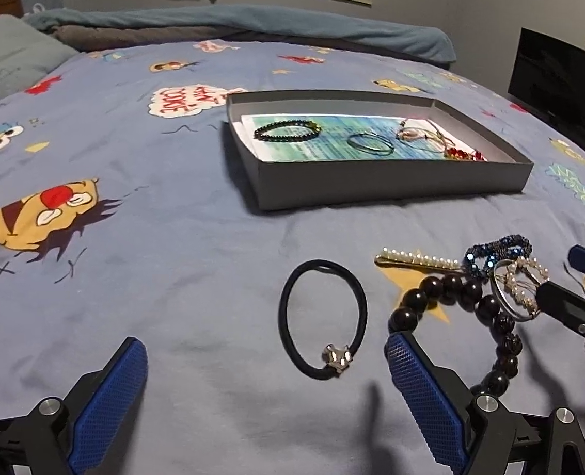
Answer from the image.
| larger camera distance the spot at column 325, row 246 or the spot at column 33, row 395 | The spot at column 325, row 246. |
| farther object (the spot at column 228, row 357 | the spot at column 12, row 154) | The spot at column 12, row 154. |
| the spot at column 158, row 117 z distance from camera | 333 mm. |
